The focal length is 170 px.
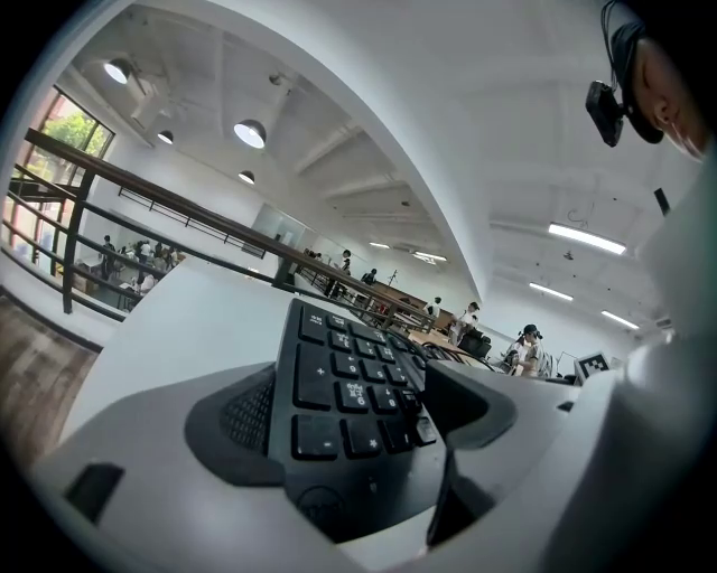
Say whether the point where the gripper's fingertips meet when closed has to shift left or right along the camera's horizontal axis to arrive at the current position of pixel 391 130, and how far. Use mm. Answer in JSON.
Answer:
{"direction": "right", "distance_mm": 258}

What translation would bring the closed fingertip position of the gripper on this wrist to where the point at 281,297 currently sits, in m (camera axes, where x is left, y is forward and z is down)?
(0.367, 0.651, 0.017)

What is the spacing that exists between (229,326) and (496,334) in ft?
22.674

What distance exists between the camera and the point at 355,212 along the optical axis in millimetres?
6511

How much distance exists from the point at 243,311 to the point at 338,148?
15.094 feet

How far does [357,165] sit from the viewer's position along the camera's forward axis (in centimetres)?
393.2

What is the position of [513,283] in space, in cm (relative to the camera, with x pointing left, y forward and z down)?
(-544.8, 468.1, 5.1)

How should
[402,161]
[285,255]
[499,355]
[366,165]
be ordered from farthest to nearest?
[499,355]
[366,165]
[402,161]
[285,255]

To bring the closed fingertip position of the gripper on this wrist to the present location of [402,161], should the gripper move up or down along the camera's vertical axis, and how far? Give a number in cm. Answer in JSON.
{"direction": "up", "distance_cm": 114.8}

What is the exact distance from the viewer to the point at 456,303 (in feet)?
18.254

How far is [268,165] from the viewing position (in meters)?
4.675

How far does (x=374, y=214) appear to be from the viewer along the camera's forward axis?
5911 millimetres

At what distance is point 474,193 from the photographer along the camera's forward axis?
7.989ft

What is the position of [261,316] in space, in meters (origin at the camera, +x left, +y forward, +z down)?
(0.295, 0.474, 0.104)

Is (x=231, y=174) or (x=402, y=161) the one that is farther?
(x=231, y=174)

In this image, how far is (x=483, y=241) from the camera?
331.4 centimetres

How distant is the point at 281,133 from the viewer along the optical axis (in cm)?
343.2

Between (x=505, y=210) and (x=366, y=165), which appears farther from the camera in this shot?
(x=366, y=165)

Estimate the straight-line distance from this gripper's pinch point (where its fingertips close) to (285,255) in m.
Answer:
0.956

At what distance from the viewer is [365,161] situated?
368.2 centimetres

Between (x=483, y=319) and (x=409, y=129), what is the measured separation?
612.8cm

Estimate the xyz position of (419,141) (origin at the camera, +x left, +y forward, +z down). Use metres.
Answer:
(-0.589, 1.281, -1.342)

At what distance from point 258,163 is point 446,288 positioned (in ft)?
26.015

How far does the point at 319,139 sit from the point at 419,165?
3522 mm

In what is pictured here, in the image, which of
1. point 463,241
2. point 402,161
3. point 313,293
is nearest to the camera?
point 313,293

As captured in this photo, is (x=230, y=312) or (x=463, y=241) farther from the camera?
(x=463, y=241)

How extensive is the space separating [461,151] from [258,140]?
113.41 inches
